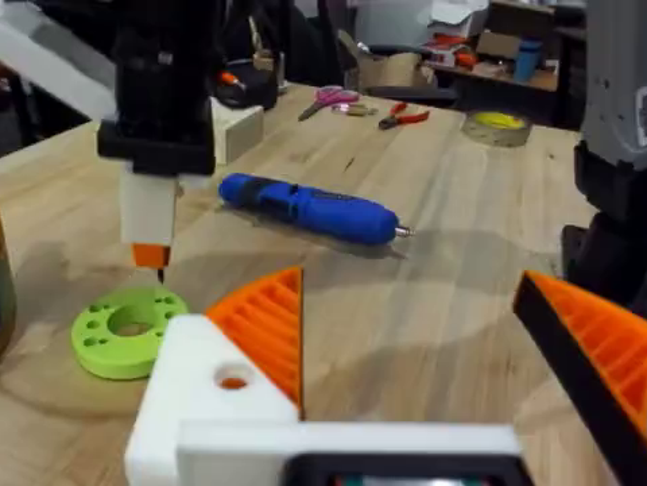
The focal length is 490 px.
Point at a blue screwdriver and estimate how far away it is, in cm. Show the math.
Location: (349, 218)
Edges: (219, 186), (412, 234)
Span in the image = √((412 − 219)² + (234 − 186)²) = 199 px
True span ≈ 22.2 cm
Depth = focal length × true span ÷ span in the image = 490 × 22.2 ÷ 199 = 54.7 cm
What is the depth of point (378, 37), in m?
2.28
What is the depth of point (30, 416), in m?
0.32
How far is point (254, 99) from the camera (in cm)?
80.0
